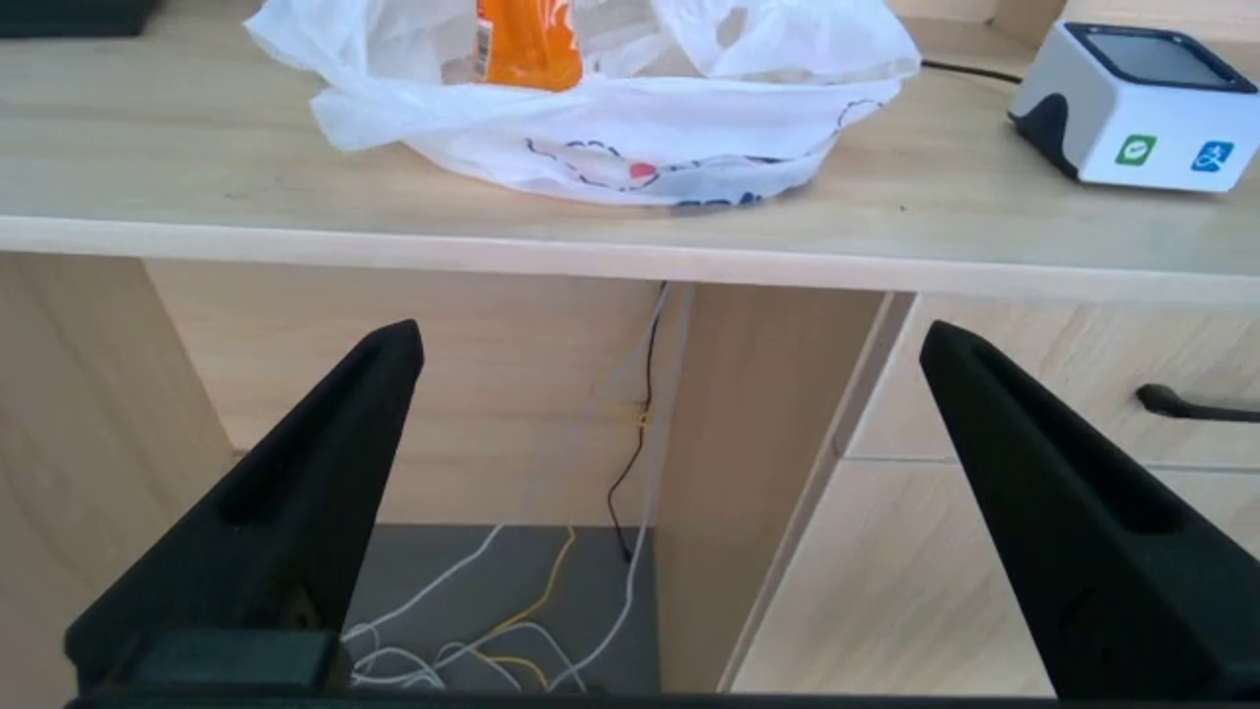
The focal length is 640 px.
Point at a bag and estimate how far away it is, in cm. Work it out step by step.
Location: (711, 134)
Edges: (312, 103), (884, 103)
Size in pixels = 884 − 312 = 572 px
Real size ≈ 29.8 cm
Distance from the camera = focal length × real size / size in pixels = 640 × 29.8 / 572 = 33.3 cm
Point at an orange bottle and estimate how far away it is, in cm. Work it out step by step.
Location: (526, 40)
Edges: (479, 45), (575, 45)
Size in pixels = 575 − 479 = 96 px
Real size ≈ 5.6 cm
Distance from the camera = focal length × real size / size in pixels = 640 × 5.6 / 96 = 37.3 cm
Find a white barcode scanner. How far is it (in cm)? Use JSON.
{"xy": [1134, 109], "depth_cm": 36.4}
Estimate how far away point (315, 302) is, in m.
0.884
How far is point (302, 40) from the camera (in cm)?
30.4
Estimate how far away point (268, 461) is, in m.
0.090
